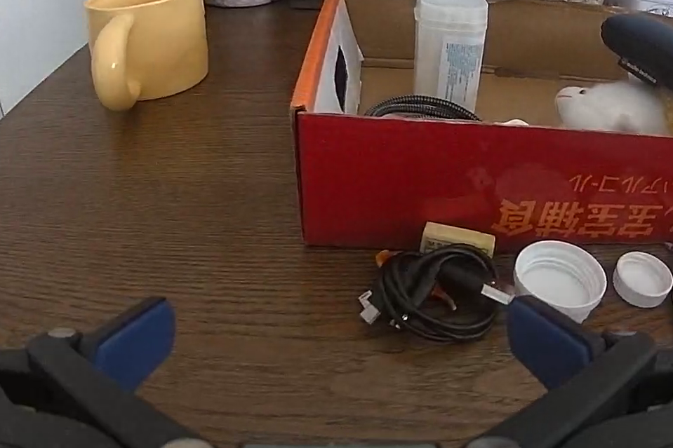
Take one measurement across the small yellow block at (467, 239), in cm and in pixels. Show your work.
Real span: about 3.2 cm
Opposite edges: (421, 236), (494, 242)
Span in pixels = sqrt((494 - 421)^2 + (242 - 236)^2) = 73 px
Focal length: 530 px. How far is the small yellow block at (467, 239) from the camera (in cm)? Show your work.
Depth = focal length * real span / span in pixels = 530 * 3.2 / 73 = 23.2 cm
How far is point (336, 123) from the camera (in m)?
0.206
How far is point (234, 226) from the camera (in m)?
0.262
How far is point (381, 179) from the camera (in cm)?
21.9
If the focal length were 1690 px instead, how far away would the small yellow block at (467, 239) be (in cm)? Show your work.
Depth = focal length * real span / span in pixels = 1690 * 3.2 / 73 = 74.1 cm
